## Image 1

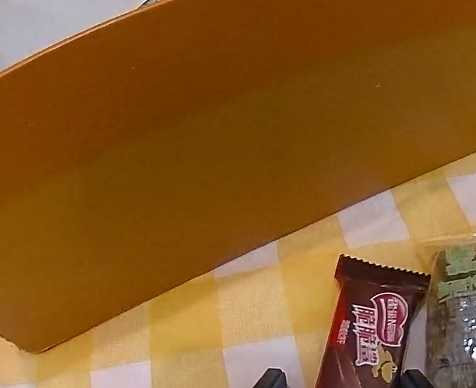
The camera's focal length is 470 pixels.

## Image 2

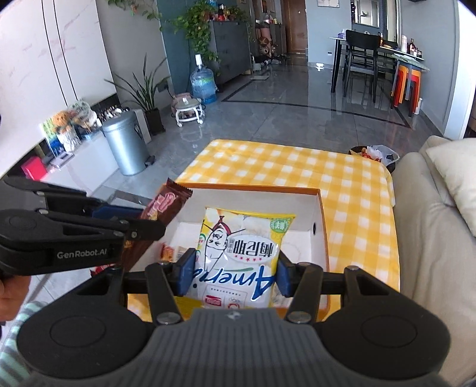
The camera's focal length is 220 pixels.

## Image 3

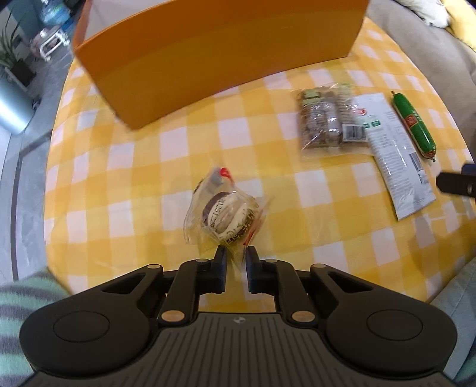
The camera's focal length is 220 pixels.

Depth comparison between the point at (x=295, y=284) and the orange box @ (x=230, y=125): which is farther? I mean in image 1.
point at (x=295, y=284)

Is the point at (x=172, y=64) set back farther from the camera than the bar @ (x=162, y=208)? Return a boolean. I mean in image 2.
true

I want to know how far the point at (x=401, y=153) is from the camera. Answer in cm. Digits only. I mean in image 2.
138.3

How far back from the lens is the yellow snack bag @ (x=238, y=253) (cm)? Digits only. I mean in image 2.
12.4

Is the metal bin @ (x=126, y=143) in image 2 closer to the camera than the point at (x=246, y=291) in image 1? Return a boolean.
false

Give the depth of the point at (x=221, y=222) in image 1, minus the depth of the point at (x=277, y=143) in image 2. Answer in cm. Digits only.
-138.6

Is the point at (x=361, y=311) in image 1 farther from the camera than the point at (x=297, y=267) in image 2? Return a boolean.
true

